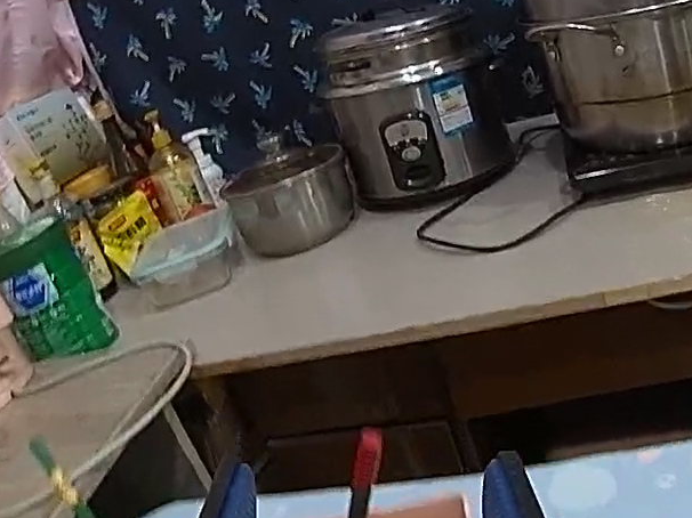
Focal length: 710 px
[INFO] the rice cooker width estimate: 22.3 centimetres.
[INFO] range to the red chopstick at <365, 466>: 24.6 centimetres.
[INFO] estimated depth of the rice cooker: 89.8 centimetres.
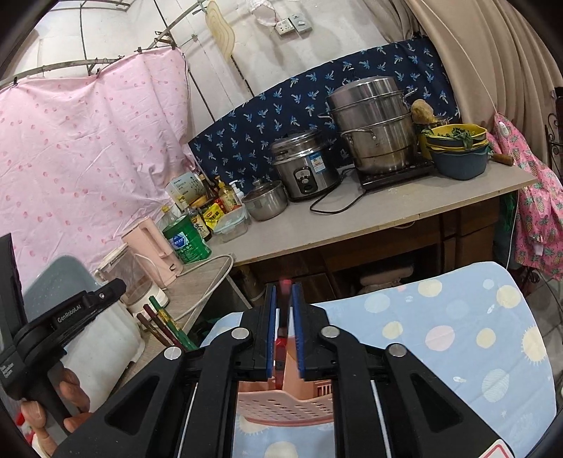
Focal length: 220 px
[INFO] range to the rice cooker: 79.5 centimetres.
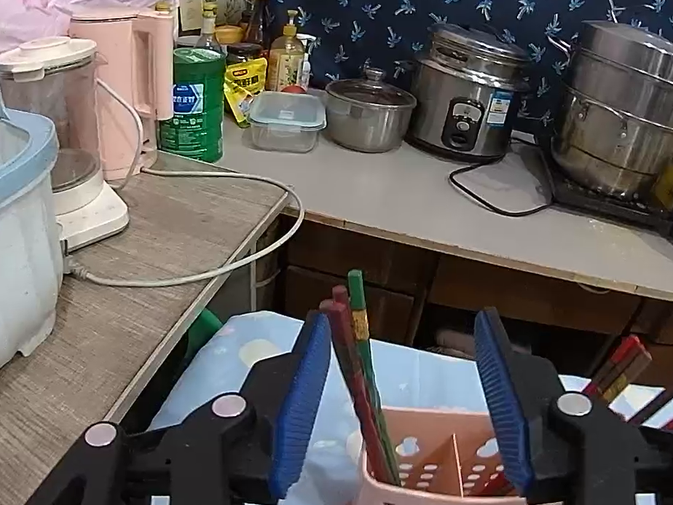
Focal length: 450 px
[INFO] range to the rice cooker: 85.7 centimetres.
